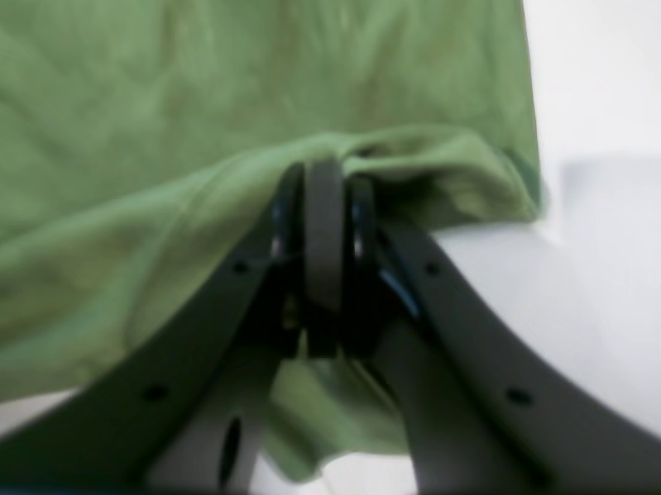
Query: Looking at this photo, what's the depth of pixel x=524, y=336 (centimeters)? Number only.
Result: 17.1
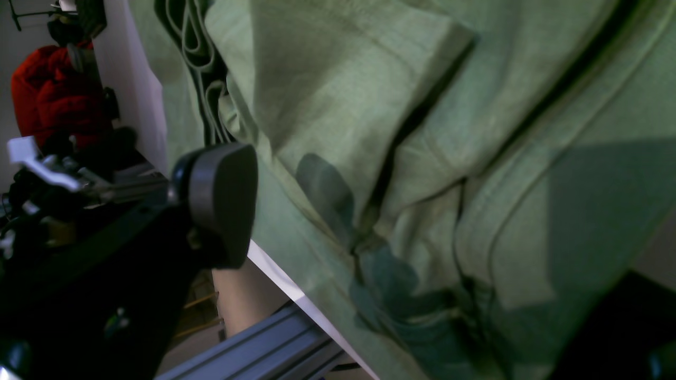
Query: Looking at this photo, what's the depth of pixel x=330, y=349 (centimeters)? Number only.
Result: 30.7
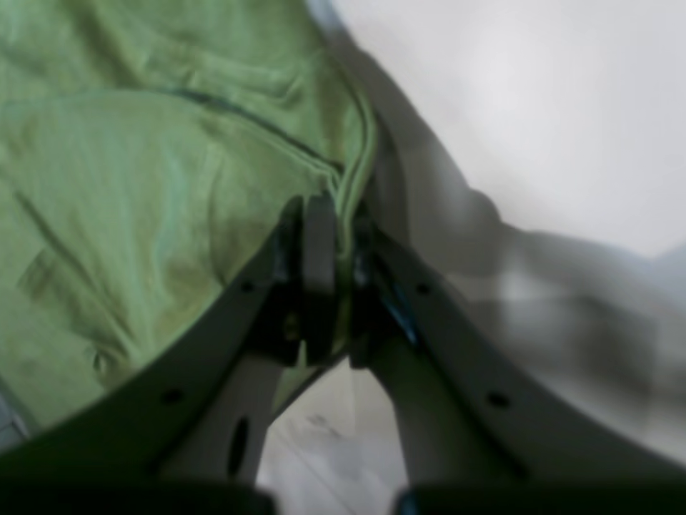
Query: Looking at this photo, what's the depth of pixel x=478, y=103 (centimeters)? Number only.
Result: 9.7
